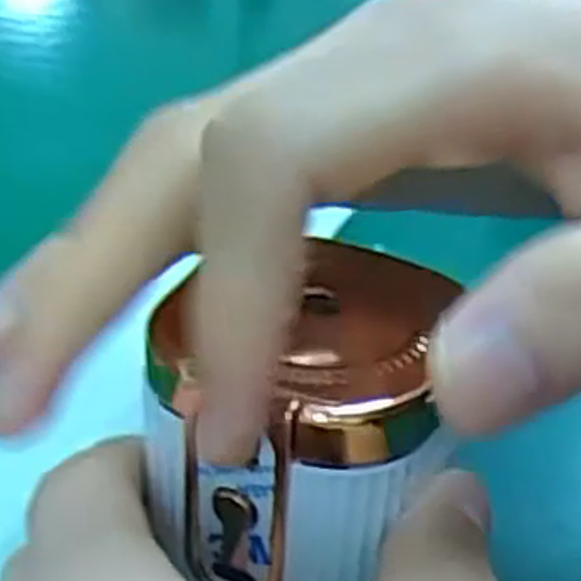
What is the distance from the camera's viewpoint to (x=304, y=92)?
0.540ft

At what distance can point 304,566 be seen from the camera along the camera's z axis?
0.19m

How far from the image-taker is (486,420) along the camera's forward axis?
0.15 metres

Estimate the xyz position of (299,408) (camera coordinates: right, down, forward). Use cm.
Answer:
(0.1, 1.9, 17.4)

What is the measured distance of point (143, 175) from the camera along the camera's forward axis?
178 millimetres

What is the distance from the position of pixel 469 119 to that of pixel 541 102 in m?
0.01

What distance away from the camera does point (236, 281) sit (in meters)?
0.16

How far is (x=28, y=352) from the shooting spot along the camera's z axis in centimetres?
17.5

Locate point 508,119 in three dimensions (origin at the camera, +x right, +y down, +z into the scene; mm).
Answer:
(34, -26, 175)

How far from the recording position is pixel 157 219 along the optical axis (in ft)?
0.59

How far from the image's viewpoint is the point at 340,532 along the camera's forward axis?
184 millimetres

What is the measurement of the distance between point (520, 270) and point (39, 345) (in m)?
0.07

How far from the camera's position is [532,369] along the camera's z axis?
0.15m

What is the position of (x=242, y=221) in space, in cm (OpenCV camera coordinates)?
(-0.7, -1.0, 16.0)
